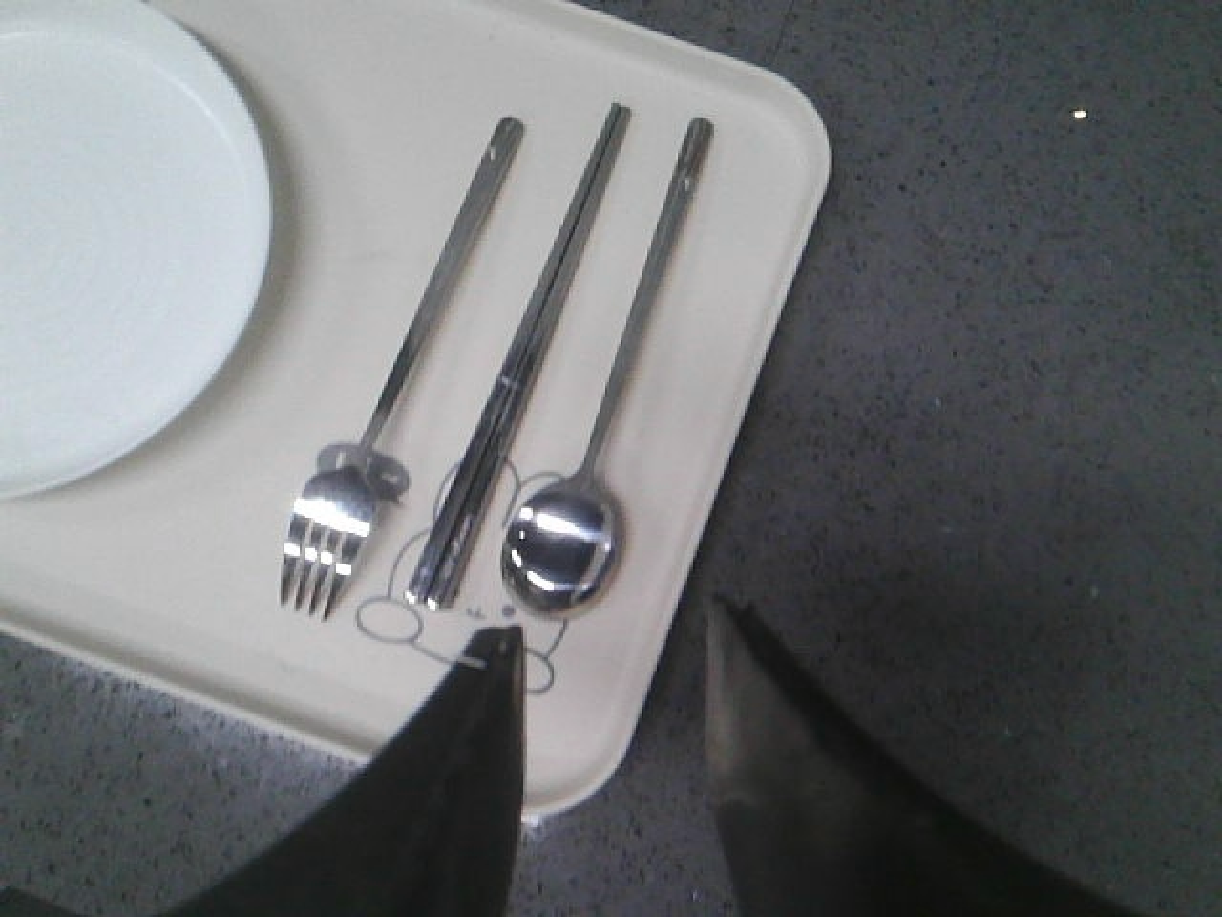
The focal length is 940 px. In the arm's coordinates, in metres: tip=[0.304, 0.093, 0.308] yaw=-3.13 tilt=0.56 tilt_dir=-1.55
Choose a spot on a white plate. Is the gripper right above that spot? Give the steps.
White plate: at (134, 170)
Going straight down, the gripper lands at: (629, 653)
Gap right in the picture ≈ -0.166 m
Gap up in the picture ≈ 0.167 m
Picture right, in the arm's axes = (cos(yaw), sin(yaw)) = (cos(-3.13), sin(-3.13)) = (-1.000, -0.012)
Picture up, in the arm's axes = (-sin(yaw), cos(yaw)) = (0.012, -1.000)
Move = gap right × picture right + gap up × picture up = -0.166 × (-1.000, -0.012) + 0.167 × (0.012, -1.000) = (0.168, -0.165) m
Target = tip + move = (0.304, 0.093) + (0.168, -0.165) = (0.472, -0.072) m
Distance to move = √(0.168² + (-0.165)²) = 0.235 m
Lined up (within 0.02 m)? 0.235 ≥ 0.02, so no
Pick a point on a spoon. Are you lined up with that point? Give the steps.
Spoon: at (566, 533)
Going straight down, the gripper lands at: (629, 653)
Gap right in the picture ≈ -0.020 m
Gap up in the picture ≈ 0.039 m
Picture right, in the arm's axes = (cos(yaw), sin(yaw)) = (cos(-3.13), sin(-3.13)) = (-1.000, -0.012)
Picture up, in the arm's axes = (-sin(yaw), cos(yaw)) = (0.012, -1.000)
Move = gap right × picture right + gap up × picture up = -0.020 × (-1.000, -0.012) + 0.039 × (0.012, -1.000) = (0.020, -0.039) m
Target = tip + move = (0.304, 0.093) + (0.020, -0.039) = (0.324, 0.054) m
Distance to move = √(0.020² + (-0.039)²) = 0.044 m
Lined up (within 0.02 m)? 0.044 ≥ 0.02, so no
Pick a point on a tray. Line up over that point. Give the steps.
Tray: at (138, 568)
Going straight down, the gripper lands at: (629, 653)
Gap right in the picture ≈ -0.159 m
Gap up in the picture ≈ 0.031 m
Picture right, in the arm's axes = (cos(yaw), sin(yaw)) = (cos(-3.13), sin(-3.13)) = (-1.000, -0.012)
Picture up, in the arm's axes = (-sin(yaw), cos(yaw)) = (0.012, -1.000)
Move = gap right × picture right + gap up × picture up = -0.159 × (-1.000, -0.012) + 0.031 × (0.012, -1.000) = (0.159, -0.029) m
Target = tip + move = (0.304, 0.093) + (0.159, -0.029) = (0.463, 0.064) m
Distance to move = √(0.159² + (-0.029)²) = 0.162 m
Lined up already (within 0.02 m)? 0.162 ≥ 0.02, so no
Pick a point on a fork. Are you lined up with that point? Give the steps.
Fork: at (333, 520)
Going straight down, the gripper lands at: (629, 653)
Gap right in the picture ≈ -0.095 m
Gap up in the picture ≈ 0.045 m
Picture right, in the arm's axes = (cos(yaw), sin(yaw)) = (cos(-3.13), sin(-3.13)) = (-1.000, -0.012)
Picture up, in the arm's axes = (-sin(yaw), cos(yaw)) = (0.012, -1.000)
Move = gap right × picture right + gap up × picture up = -0.095 × (-1.000, -0.012) + 0.045 × (0.012, -1.000) = (0.096, -0.044) m
Target = tip + move = (0.304, 0.093) + (0.096, -0.044) = (0.400, 0.049) m
Distance to move = √(0.096² + (-0.044)²) = 0.106 m
Lined up (within 0.02 m)? 0.106 ≥ 0.02, so no
